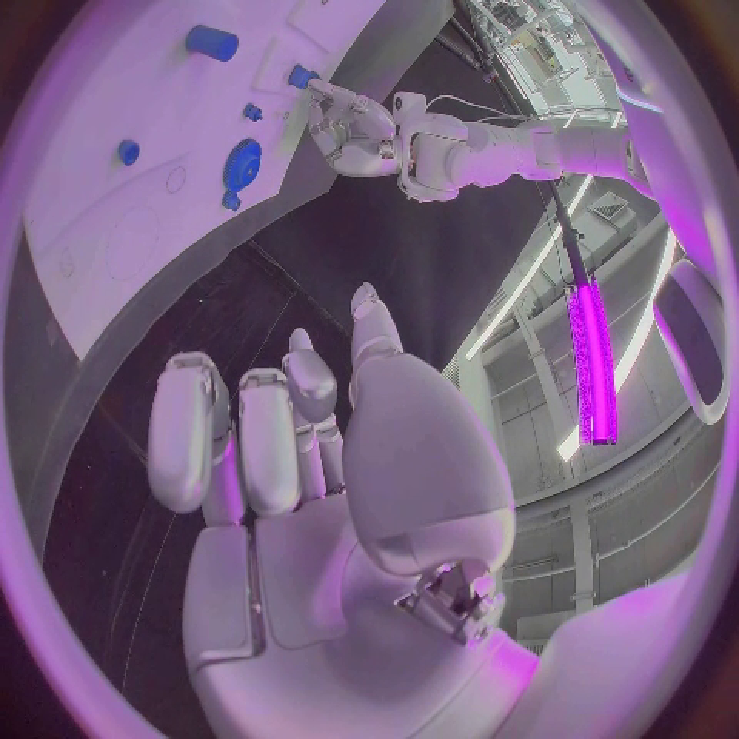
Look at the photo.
Operator: Which would the camera see as farther away: point (210, 188) or point (439, 220)?
[a] point (210, 188)
[b] point (439, 220)
Robot: b
Operator: Would you say point (205, 316) or point (239, 280) is farther from the camera?
[a] point (205, 316)
[b] point (239, 280)
Robot: b
Operator: which is nearer, point (514, 370) or point (317, 202)
[a] point (317, 202)
[b] point (514, 370)
Robot: a
Operator: Give me the range from the camera to point (350, 188).
[a] 78.6 cm
[b] 145.5 cm
Robot: a
Operator: What's the length of the vector from point (350, 188) to point (317, 202)?
[a] 58.2 cm
[b] 30.6 cm
[c] 16.1 cm
Robot: c
